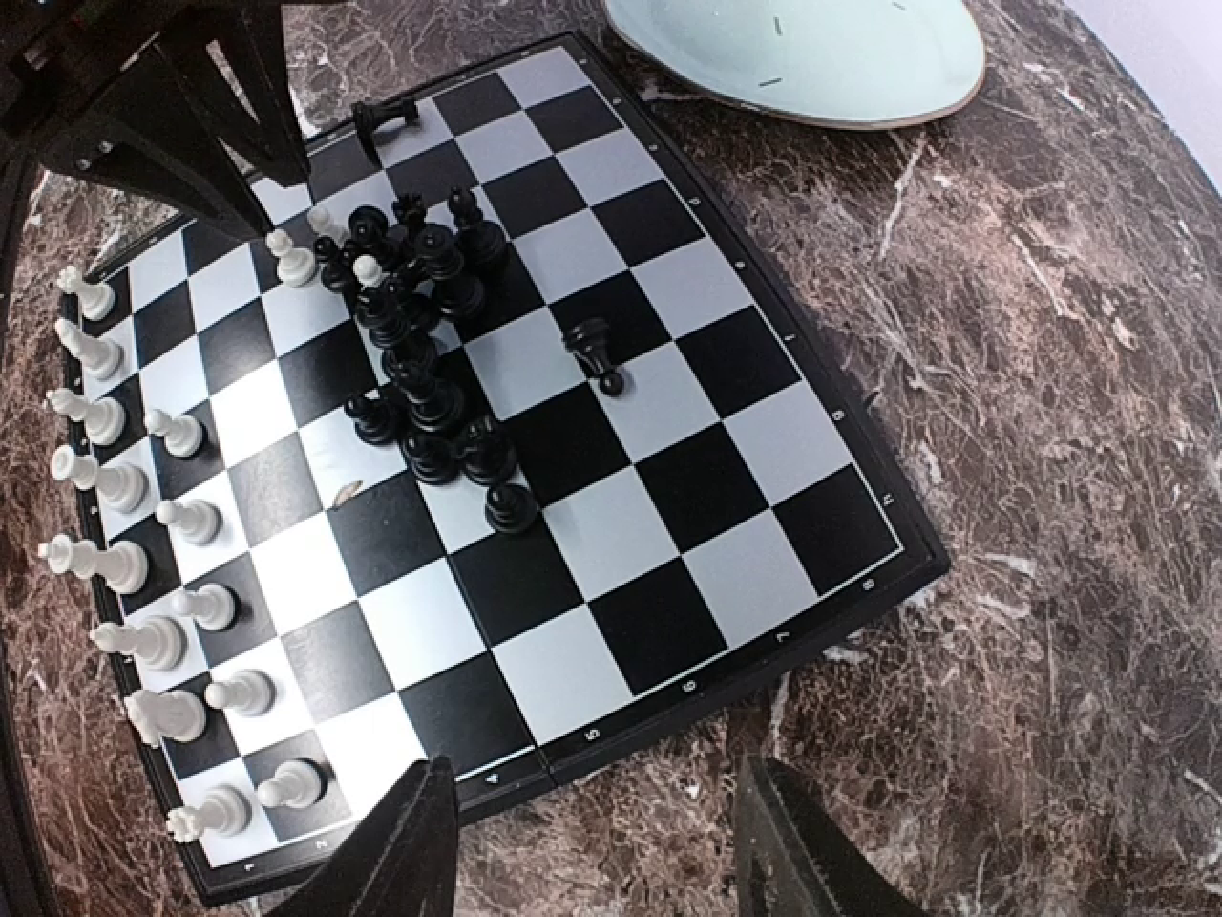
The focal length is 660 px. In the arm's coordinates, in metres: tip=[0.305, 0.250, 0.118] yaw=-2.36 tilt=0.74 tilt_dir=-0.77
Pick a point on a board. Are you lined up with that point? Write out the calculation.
Board: at (732, 520)
Where the gripper would land if it went straight down: (603, 729)
Error right in the picture ≈ 0.039 m
Error up in the picture ≈ 0.061 m
Picture right, in the arm's axes = (cos(yaw), sin(yaw)) = (cos(-2.36), sin(-2.36)) = (-0.710, -0.704)
Picture up, in the arm's axes = (-sin(yaw), cos(yaw)) = (0.704, -0.710)
Move = error right · picture right + error up · picture up = 0.039 · (-0.710, -0.704) + 0.061 · (0.704, -0.710) = (0.015, -0.071) m
Goal = tip + move = (0.305, 0.250) + (0.015, -0.071) = (0.320, 0.179) m
Length of the move = √(0.015² + (-0.071)²) = 0.073 m
Lined up (within 0.02 m)? 0.073 ≥ 0.02, so no
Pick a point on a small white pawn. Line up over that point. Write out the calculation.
Small white pawn: at (184, 430)
Where the gripper would land if it went straight down: (603, 729)
Error right in the picture ≈ -0.150 m
Error up in the picture ≈ 0.092 m
Picture right, in the arm's axes = (cos(yaw), sin(yaw)) = (cos(-2.36), sin(-2.36)) = (-0.710, -0.704)
Picture up, in the arm's axes = (-sin(yaw), cos(yaw)) = (0.704, -0.710)
Move = error right · picture right + error up · picture up = -0.150 · (-0.710, -0.704) + 0.092 · (0.704, -0.710) = (0.171, 0.040) m
Goal = tip + move = (0.305, 0.250) + (0.171, 0.040) = (0.476, 0.290) m
Length of the move = √(0.171² + 0.040²) = 0.176 m
Lined up already (within 0.02 m)? 0.176 ≥ 0.02, so no
